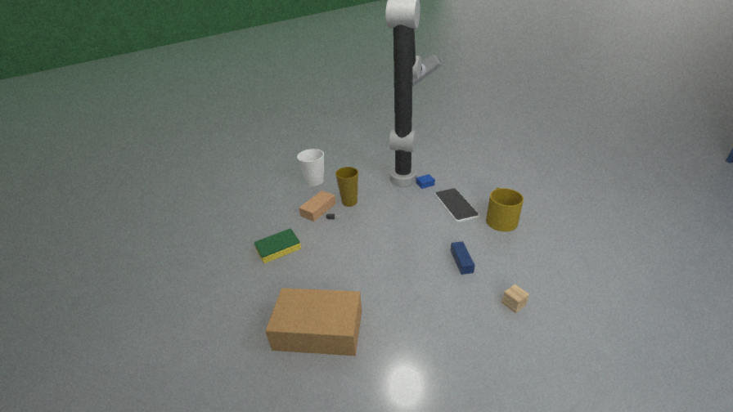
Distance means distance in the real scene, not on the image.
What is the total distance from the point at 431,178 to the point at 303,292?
0.598m

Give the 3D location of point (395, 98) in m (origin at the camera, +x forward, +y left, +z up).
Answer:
(1.072, -0.083, 0.306)

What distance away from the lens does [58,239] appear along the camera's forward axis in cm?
108.9

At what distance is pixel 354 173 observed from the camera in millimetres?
1126

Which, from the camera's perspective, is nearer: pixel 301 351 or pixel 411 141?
pixel 301 351

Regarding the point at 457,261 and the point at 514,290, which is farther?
the point at 457,261

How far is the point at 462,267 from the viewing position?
0.881 metres

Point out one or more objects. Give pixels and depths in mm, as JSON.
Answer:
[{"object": "mug", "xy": [504, 213], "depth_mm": 979}, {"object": "cup", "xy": [348, 185], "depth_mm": 1089}, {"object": "sponge", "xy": [277, 245], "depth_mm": 976}, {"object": "block", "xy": [425, 181], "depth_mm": 1191}]

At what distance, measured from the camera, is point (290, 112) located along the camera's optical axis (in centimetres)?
179.2

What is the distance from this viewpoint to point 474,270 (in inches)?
35.11

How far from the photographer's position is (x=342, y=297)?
77.4cm

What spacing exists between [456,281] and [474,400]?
0.278 metres

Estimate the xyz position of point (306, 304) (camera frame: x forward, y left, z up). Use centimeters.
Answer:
(76.6, 12.2, -20.0)

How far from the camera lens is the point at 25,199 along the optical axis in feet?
4.193

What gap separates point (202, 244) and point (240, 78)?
1.545 meters

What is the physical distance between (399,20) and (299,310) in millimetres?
726

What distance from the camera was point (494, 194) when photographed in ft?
3.383

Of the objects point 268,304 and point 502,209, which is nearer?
point 268,304
